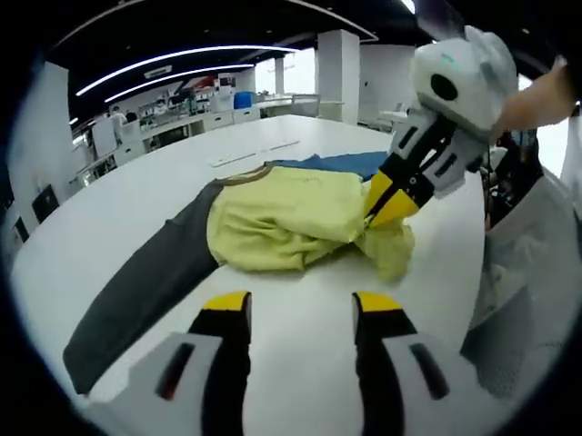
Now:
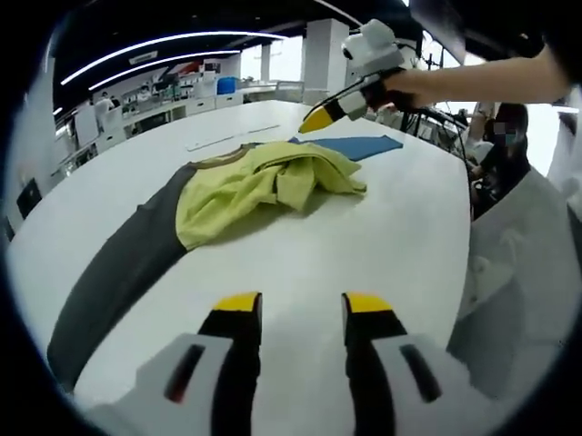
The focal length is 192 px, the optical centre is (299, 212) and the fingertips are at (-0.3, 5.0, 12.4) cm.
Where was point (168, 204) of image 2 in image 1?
[197, 220]
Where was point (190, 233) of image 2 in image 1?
[221, 250]
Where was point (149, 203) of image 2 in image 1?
[178, 217]
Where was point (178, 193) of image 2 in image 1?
[207, 210]
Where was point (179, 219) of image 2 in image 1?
[210, 235]
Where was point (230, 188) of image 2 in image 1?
[256, 207]
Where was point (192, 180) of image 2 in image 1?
[219, 197]
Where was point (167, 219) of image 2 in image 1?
[197, 235]
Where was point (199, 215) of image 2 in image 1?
[228, 233]
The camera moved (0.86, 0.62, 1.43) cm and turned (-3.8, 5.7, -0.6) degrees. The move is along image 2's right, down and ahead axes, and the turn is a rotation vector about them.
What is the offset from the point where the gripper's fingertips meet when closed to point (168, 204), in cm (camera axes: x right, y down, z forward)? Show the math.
In image 1: (197, 220)
Lens distortion: too large to triangulate
Depth ≈ 22.9 cm
Right of the camera ≈ -18.8 cm
Down from the camera ≈ -1.1 cm
Offset = (right, down, depth) − fingertips = (-18.8, -1.1, 22.9) − (-0.3, 5.0, 12.4) = (-18.5, -6.1, 10.5) cm
Between the fingers? no
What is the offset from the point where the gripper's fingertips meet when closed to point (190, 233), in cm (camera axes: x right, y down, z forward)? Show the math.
In image 1: (221, 250)
Lens distortion: too large to triangulate
Depth ≈ 18.7 cm
Right of the camera ≈ -12.1 cm
Down from the camera ≈ 2.4 cm
Offset = (right, down, depth) − fingertips = (-12.1, 2.4, 18.7) − (-0.3, 5.0, 12.4) = (-11.8, -2.6, 6.3) cm
Between the fingers? no
